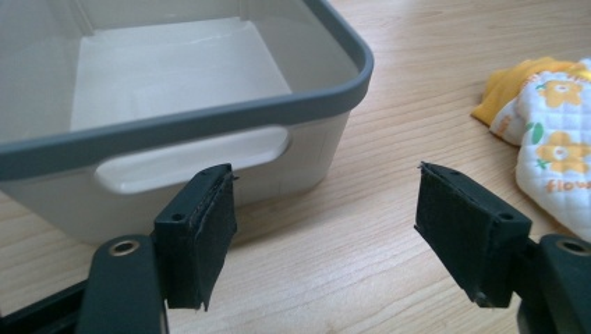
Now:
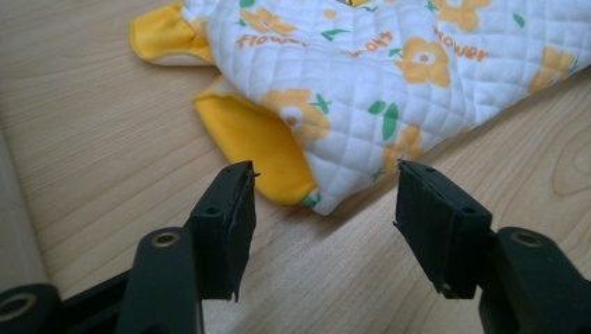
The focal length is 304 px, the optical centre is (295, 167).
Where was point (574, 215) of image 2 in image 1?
out of view
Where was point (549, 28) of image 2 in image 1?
out of view
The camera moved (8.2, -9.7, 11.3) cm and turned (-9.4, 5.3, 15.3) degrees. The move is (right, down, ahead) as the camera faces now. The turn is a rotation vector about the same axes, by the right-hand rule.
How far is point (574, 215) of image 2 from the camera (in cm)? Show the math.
In image 1: out of view, so can't triangulate
Depth by eye: about 13.1 cm
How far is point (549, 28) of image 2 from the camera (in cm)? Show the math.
In image 1: out of view, so can't triangulate
Depth by eye: about 14.4 cm
